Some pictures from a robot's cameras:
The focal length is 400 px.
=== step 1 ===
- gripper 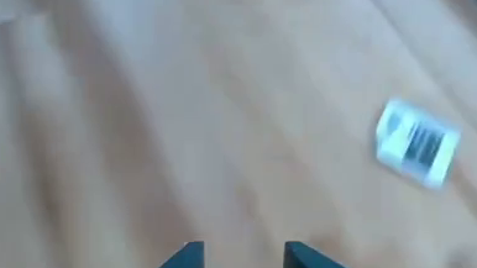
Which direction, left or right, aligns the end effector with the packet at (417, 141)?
right
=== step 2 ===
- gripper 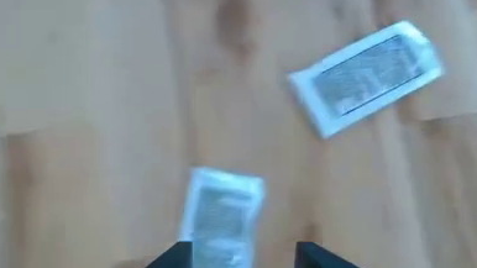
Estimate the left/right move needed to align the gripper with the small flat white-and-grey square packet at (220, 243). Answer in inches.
0.3 to the left
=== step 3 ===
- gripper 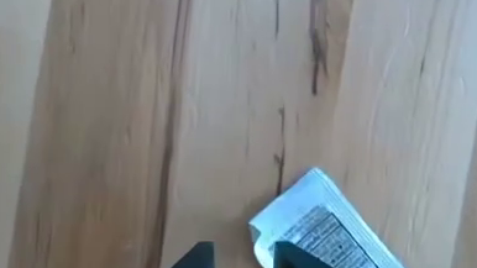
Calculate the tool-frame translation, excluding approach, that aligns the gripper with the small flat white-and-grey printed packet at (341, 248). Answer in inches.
1.0 to the right, then 0.0 up
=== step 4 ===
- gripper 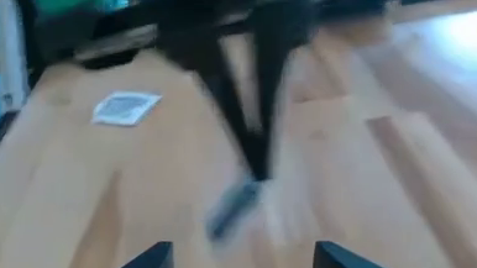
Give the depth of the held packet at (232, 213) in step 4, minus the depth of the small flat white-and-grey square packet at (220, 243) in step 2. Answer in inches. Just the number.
3.5
